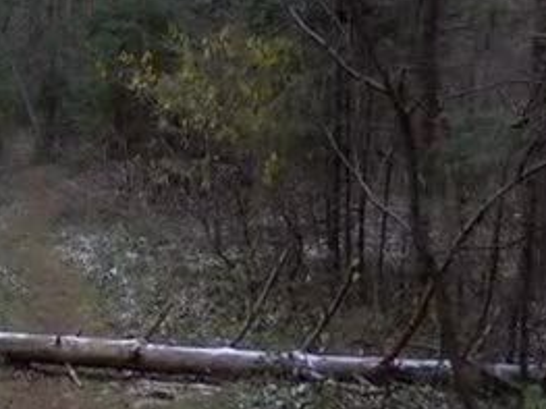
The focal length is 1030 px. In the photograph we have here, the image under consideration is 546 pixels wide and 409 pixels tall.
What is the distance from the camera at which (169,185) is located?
16997 millimetres

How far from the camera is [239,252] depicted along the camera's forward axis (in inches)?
511

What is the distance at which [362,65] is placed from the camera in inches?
420

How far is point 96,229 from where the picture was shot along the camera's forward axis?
18.9 m

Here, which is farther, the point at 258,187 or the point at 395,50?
the point at 258,187

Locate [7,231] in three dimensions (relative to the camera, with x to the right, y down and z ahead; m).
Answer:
(-4.58, 0.47, 17.48)

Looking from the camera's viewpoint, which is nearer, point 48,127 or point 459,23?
point 459,23

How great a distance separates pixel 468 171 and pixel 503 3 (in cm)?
151

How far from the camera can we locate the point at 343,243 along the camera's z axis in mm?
12041

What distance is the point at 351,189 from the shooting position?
39.0 ft

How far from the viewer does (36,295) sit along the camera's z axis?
12854 millimetres

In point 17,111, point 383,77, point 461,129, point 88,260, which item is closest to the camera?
point 383,77

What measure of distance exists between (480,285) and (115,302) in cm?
523

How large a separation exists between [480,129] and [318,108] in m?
3.93

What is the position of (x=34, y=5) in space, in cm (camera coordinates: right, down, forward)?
(-683, -573, 2912)

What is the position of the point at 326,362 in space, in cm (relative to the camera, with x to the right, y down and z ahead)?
(44, 130, 864)

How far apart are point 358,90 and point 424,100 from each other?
2224mm

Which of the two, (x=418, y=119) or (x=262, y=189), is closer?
(x=418, y=119)

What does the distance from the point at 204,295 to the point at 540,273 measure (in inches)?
197

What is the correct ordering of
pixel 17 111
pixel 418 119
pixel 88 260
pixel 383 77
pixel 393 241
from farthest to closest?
1. pixel 17 111
2. pixel 88 260
3. pixel 393 241
4. pixel 418 119
5. pixel 383 77

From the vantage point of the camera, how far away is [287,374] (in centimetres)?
861

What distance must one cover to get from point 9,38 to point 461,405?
71.7 ft

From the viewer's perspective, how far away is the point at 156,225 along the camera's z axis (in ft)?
55.1
